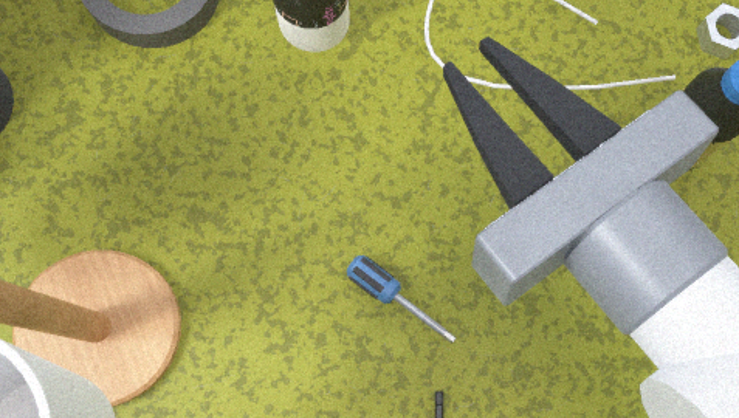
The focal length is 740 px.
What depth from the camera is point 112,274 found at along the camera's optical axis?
58.7 cm

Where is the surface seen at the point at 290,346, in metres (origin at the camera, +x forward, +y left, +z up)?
(0.586, 0.061, -0.108)

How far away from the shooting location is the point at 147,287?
0.584 m

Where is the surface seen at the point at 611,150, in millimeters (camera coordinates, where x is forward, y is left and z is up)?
(405, -135, 32)

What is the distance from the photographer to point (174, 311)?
58.0cm

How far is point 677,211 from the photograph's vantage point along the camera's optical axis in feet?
1.259

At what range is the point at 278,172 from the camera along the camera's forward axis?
62.2cm

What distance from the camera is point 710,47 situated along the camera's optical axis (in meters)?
0.641

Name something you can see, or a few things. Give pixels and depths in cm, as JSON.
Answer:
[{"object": "screwdriver", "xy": [388, 290], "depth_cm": 57.5}, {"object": "nut", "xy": [732, 23], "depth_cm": 64.8}]

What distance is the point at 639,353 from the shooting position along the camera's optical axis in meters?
0.583

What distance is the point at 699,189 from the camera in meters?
0.619
